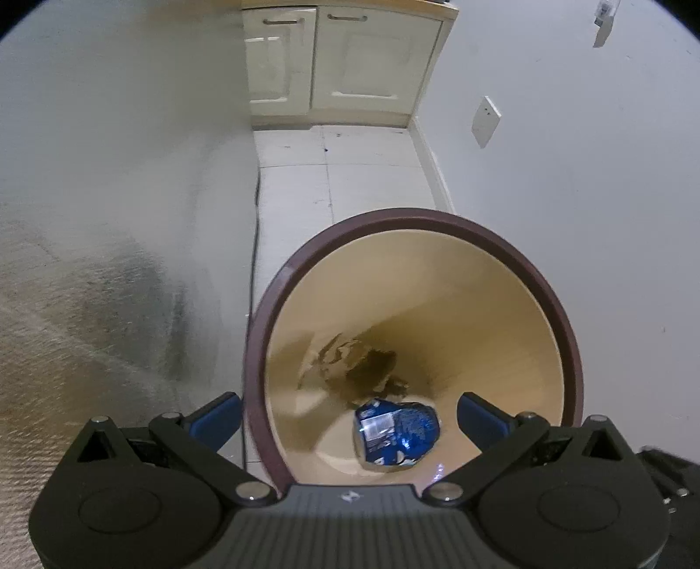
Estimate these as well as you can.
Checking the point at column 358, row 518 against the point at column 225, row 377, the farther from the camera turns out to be the point at column 225, row 377.
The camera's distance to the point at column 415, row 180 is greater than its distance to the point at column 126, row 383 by 72 centimeters.
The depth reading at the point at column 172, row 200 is 30 centimeters.
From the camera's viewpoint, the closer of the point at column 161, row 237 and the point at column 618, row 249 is the point at column 161, row 237.
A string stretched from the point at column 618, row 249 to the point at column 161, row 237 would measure 58 centimeters.
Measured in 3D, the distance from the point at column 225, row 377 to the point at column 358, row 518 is 50 centimeters.
